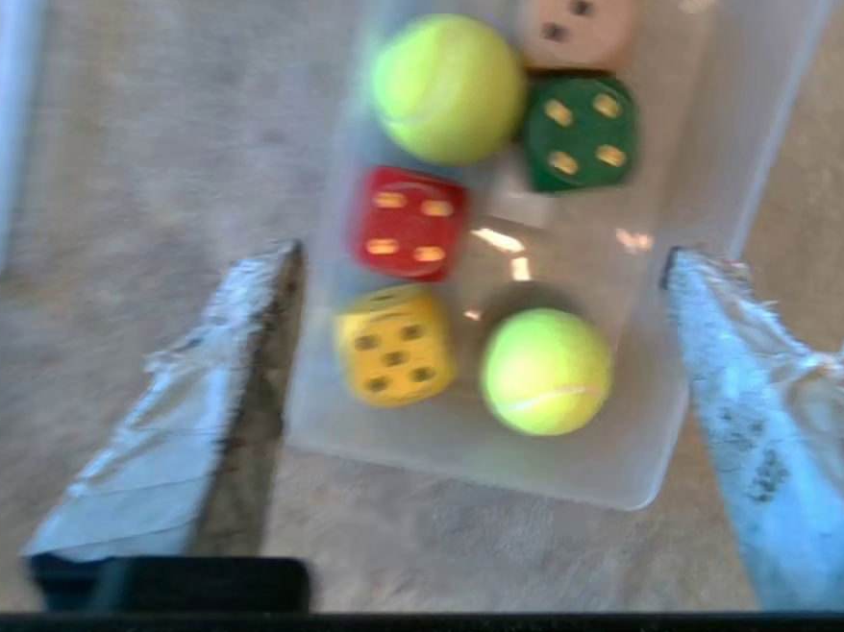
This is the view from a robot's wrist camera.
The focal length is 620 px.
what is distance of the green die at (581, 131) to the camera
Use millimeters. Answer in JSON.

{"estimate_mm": 284}

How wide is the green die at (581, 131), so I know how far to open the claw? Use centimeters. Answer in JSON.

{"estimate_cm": 5.6}

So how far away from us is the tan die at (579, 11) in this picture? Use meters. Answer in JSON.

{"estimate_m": 0.276}

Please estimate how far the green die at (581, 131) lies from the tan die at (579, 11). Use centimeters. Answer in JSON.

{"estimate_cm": 5.3}

